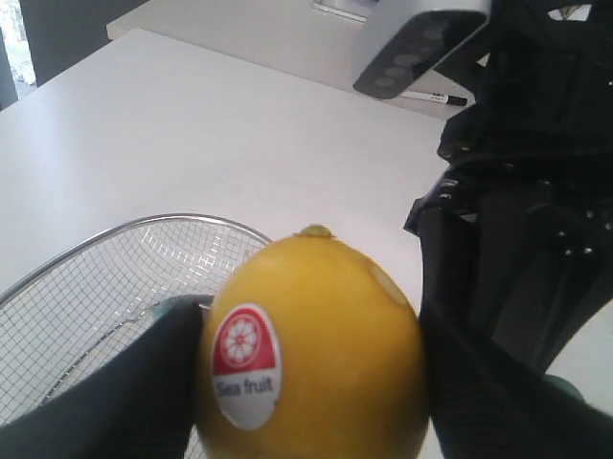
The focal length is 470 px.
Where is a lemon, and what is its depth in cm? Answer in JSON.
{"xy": [327, 353], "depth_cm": 9.4}
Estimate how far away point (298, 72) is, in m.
0.81
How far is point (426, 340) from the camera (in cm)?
10.8
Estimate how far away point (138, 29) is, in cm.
83.7
